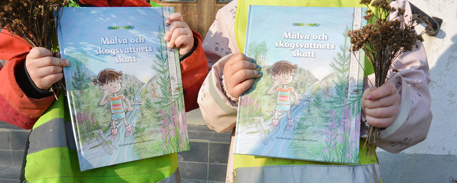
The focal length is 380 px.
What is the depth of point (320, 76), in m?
0.696
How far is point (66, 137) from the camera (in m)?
0.718
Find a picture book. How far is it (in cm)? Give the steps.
Location: (122, 84)
Endpoints: (105, 7), (138, 158)
Span in pixels = sqrt((138 - 105)**2 + (158 - 7)**2) = 155 px
Real span ~ 29.5 cm
Depth = focal length * real span / span in pixels = 380 * 29.5 / 155 = 72.3 cm
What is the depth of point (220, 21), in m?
0.853
